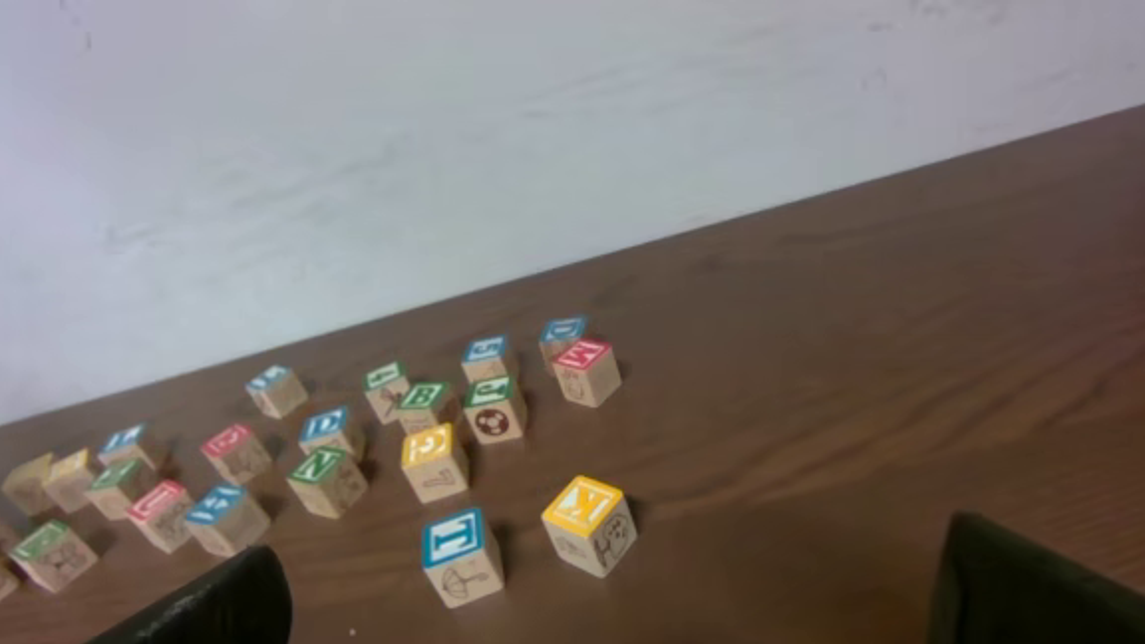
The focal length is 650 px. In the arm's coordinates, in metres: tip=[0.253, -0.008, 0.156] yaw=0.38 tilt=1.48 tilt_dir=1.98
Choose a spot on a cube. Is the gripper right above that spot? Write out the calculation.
Cube: pixel (589, 523)
Going straight down, the gripper lands: below the picture
Error right in the picture ~ -0.037 m
Error up in the picture ~ 0.150 m
Picture right, in the arm's axes = (cos(yaw), sin(yaw)) = (cos(0.38), sin(0.38)) = (0.929, 0.371)
Picture up, in the arm's axes = (-sin(yaw), cos(yaw)) = (-0.371, 0.929)
Move = error right * picture right + error up * picture up = -0.037 * (0.929, 0.371) + 0.150 * (-0.371, 0.929) = (-0.090, 0.126) m
Target = tip + move = (0.253, -0.008) + (-0.090, 0.126) = (0.163, 0.118) m
Length of the move = sqrt((-0.090)**2 + 0.126**2) = 0.155 m
Lined up (within 0.02 m)? 0.155 >= 0.02, so no
